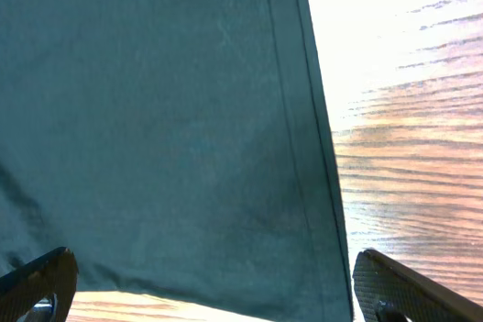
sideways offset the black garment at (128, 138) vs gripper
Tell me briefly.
7.4 cm left or so.
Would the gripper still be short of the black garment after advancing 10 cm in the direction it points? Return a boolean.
True
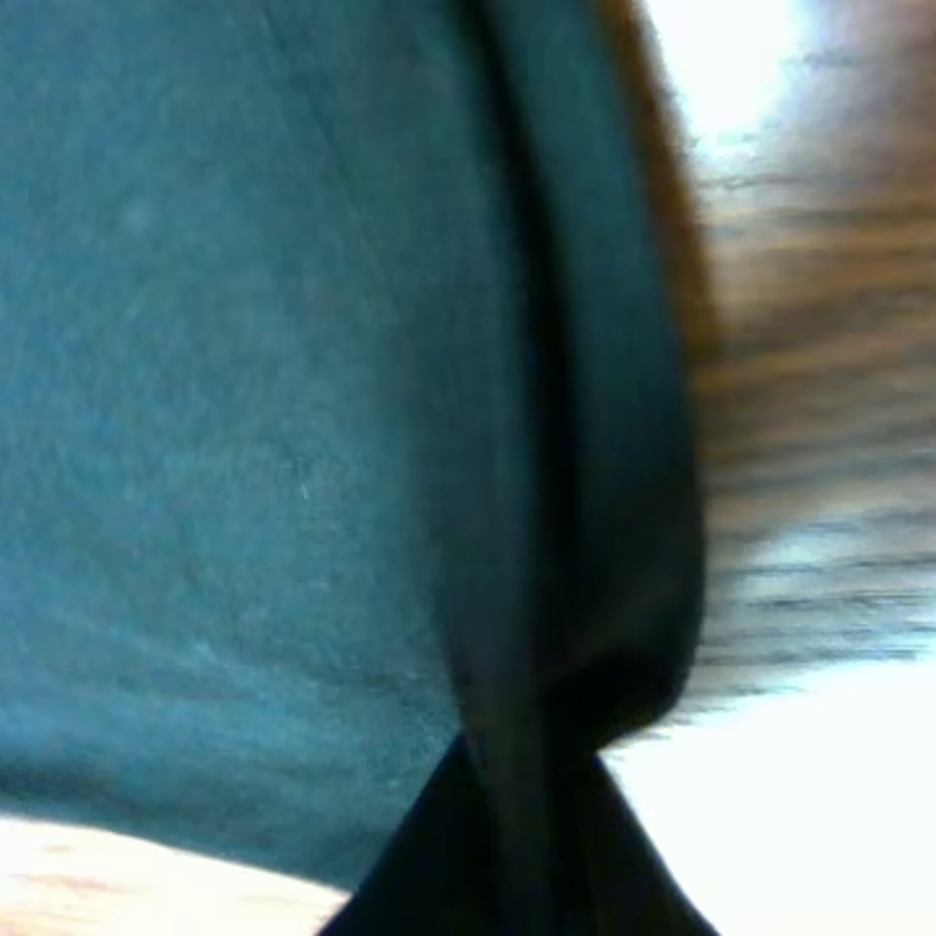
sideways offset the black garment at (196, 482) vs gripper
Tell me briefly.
3.5 cm left or so.
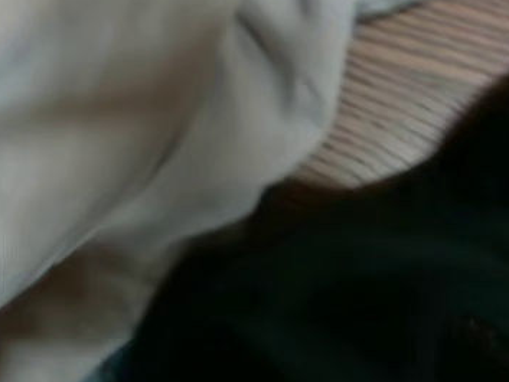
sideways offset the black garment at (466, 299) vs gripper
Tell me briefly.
8.1 cm right or so.
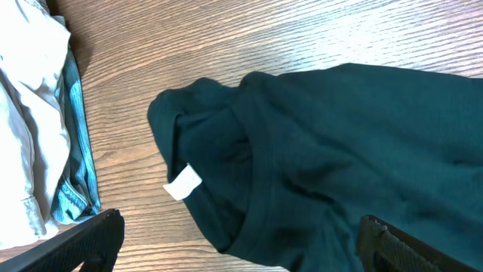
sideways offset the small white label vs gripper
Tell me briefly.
6.1 cm left or so.
